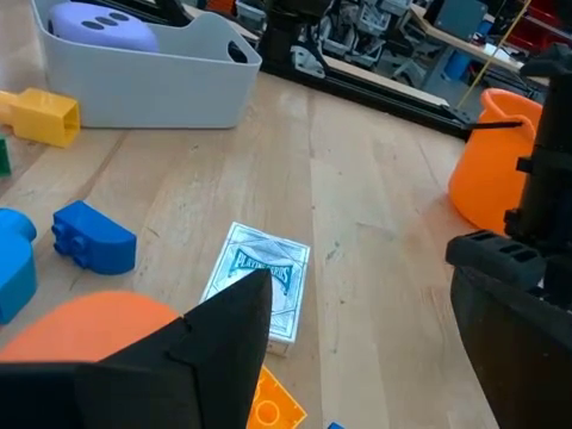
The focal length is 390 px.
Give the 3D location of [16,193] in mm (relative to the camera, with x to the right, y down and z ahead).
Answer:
(-193, -15, 295)

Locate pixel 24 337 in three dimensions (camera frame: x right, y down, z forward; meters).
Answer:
(-0.094, 0.045, 0.148)

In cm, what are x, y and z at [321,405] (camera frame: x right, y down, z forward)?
(2.3, 12.0, 23.9)

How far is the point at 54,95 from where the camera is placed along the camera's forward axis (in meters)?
0.342

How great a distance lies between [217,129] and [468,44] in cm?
197.8

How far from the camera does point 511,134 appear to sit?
0.369m

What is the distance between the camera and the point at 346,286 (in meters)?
0.320

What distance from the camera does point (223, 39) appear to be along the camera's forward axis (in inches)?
18.75

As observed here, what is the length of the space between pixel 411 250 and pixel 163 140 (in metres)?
0.273

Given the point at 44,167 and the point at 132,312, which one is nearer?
the point at 132,312

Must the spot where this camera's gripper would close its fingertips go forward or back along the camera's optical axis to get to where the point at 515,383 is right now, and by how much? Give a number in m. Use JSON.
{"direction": "back", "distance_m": 0.036}

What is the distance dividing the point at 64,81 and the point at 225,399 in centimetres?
35.1

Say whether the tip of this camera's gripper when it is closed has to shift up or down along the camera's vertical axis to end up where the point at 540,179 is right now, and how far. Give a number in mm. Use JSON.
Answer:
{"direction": "up", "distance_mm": 44}

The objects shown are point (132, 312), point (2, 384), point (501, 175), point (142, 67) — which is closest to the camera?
point (2, 384)

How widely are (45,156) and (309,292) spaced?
0.242 meters

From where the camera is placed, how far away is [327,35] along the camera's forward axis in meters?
2.075

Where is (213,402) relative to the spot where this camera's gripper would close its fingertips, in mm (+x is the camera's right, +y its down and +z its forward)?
(-34, 13, -40)

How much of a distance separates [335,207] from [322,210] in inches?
0.70

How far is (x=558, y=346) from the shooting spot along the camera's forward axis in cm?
5.9

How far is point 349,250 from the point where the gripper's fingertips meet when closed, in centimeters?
25.1

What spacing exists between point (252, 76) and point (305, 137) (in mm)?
115

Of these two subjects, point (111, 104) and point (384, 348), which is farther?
point (111, 104)

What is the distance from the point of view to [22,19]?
1.605 ft

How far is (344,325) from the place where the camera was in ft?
0.950

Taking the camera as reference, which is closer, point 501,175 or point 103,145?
point 103,145

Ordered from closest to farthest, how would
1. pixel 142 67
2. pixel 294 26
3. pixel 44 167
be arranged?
1. pixel 44 167
2. pixel 142 67
3. pixel 294 26

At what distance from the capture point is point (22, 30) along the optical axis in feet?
1.543
